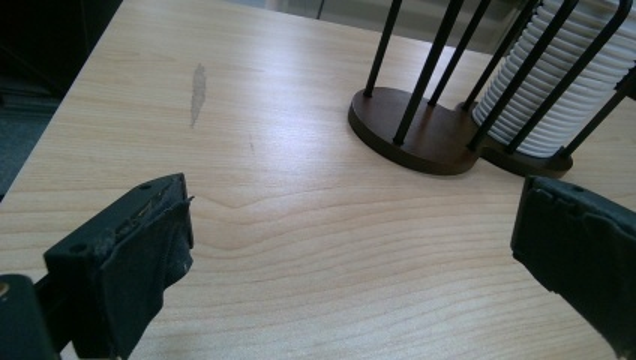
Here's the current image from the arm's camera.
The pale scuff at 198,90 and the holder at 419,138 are 6.5 inches apart.
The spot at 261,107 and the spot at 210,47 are 4.2 inches apart.
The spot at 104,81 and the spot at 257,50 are 5.8 inches apart.
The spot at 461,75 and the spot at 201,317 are 16.9 inches apart.
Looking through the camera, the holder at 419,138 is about 9.4 inches away.
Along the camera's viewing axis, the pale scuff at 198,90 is 9.3 inches out.
